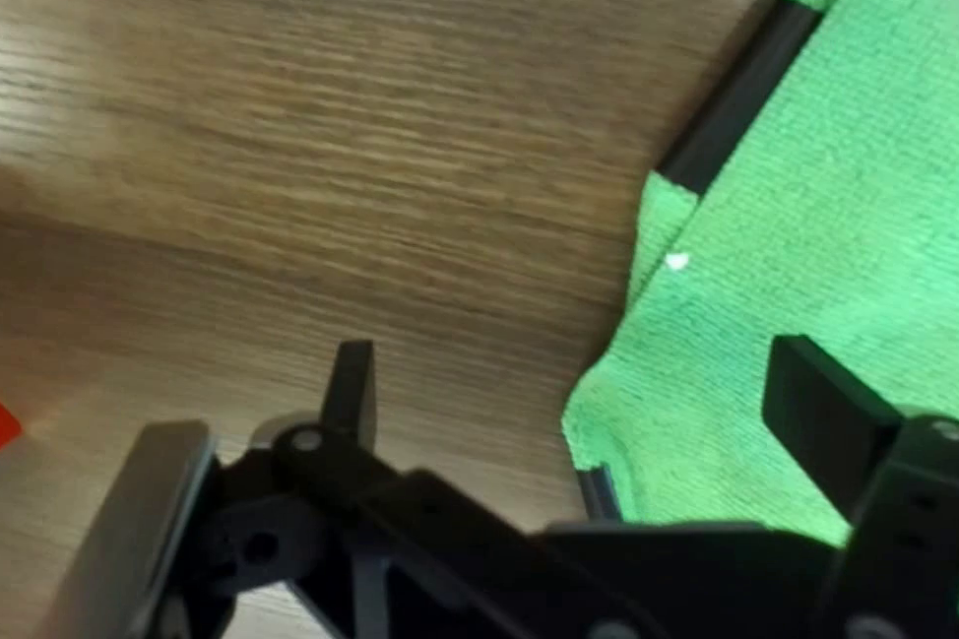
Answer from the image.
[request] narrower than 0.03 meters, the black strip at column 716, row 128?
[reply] Yes
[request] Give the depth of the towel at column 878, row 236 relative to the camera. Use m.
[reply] 0.190 meters
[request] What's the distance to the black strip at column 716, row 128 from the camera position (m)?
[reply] 0.187 meters
